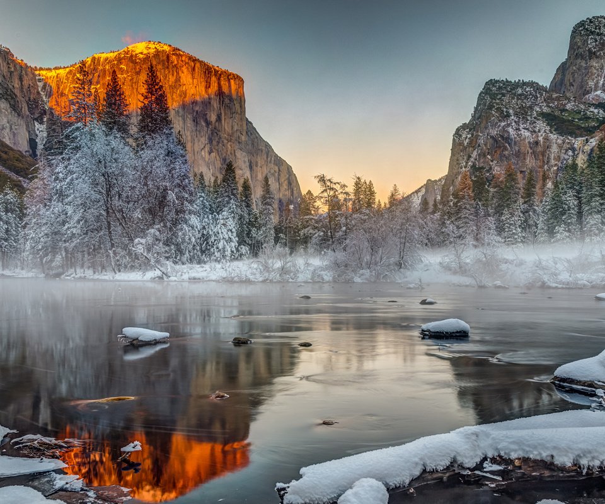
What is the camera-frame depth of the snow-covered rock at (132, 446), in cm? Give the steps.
Opposite edges: (120, 449), (141, 445)
Actual size across the line of sight ≈ 19.8 cm
Apparent size = sqrt((141 - 120)^2 + (449 - 445)^2) = 21 px
Focal length ≈ 430 px
Distance = focal length * actual size / apparent size = 430 * 19.8 / 21 = 405.4 cm
